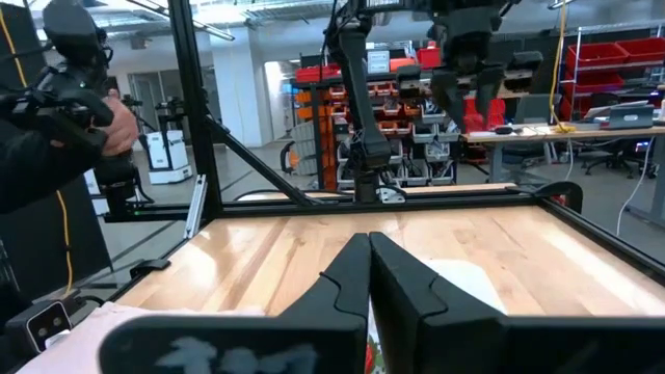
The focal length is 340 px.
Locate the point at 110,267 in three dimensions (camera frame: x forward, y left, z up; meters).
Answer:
(2.408, 1.615, -0.571)

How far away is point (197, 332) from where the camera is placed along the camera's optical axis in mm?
34

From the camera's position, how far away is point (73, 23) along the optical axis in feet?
1.251

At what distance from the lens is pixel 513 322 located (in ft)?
0.112

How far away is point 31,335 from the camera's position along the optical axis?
0.363 meters

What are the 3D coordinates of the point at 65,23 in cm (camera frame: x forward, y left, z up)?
(37.7, 30.4, 18.7)

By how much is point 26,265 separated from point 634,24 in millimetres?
6155

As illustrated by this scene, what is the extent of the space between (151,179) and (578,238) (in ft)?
14.469

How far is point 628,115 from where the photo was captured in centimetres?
207.0

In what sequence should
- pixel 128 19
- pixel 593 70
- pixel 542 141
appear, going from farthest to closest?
pixel 128 19 → pixel 593 70 → pixel 542 141

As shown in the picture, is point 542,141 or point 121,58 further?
point 121,58

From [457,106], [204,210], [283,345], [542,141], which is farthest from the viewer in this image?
[542,141]

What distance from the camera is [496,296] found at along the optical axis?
420 millimetres

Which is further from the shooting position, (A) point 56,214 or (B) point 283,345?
(A) point 56,214

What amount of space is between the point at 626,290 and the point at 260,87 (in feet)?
16.884

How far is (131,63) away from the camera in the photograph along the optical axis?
4.665m

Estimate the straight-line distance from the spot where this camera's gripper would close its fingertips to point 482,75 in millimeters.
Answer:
408

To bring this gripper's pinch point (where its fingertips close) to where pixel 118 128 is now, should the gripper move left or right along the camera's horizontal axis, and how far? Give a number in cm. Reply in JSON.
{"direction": "left", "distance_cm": 29.5}

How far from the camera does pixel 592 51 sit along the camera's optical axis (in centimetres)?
358.2

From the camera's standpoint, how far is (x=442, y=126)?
226.1 cm

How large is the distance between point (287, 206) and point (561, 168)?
3.612 metres

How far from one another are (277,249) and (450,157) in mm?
1953

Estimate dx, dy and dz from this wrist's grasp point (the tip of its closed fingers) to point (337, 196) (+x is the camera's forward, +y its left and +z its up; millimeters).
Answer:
(708, 3, -2)

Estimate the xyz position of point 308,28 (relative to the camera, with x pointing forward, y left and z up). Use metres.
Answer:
(4.877, 0.380, 2.330)

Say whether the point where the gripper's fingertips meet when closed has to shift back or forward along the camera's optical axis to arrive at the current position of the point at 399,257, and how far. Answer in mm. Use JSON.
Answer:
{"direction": "back", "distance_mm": 26}

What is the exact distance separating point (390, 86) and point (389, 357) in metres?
2.293

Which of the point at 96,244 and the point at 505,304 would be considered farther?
the point at 96,244
